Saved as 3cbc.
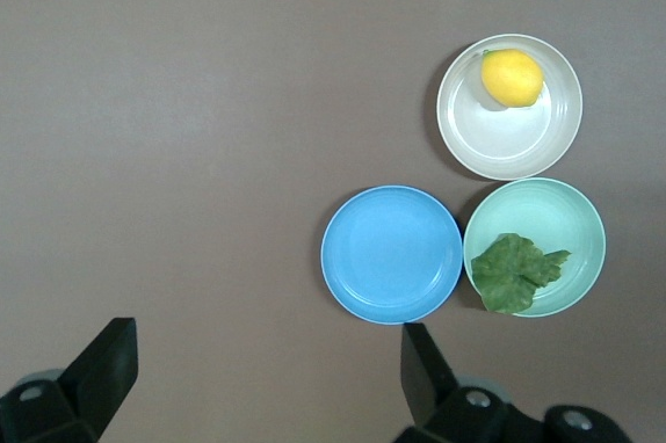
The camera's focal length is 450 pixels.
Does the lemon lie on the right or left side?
right
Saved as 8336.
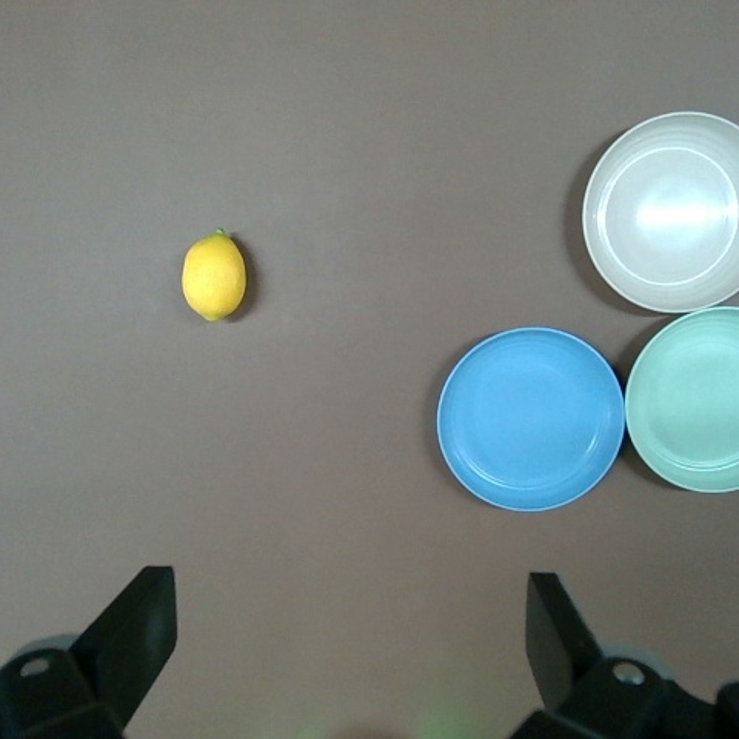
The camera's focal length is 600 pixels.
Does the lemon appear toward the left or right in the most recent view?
left
